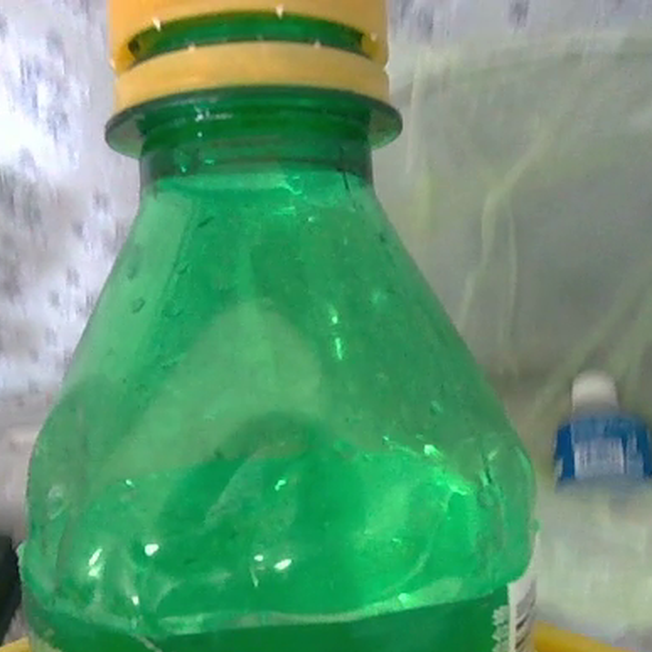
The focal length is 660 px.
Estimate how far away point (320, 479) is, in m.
0.061
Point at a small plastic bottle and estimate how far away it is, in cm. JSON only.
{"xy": [603, 442], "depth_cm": 43.9}
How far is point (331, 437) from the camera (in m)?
0.063
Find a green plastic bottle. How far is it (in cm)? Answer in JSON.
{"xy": [278, 588], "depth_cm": 5.6}
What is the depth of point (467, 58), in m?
0.332
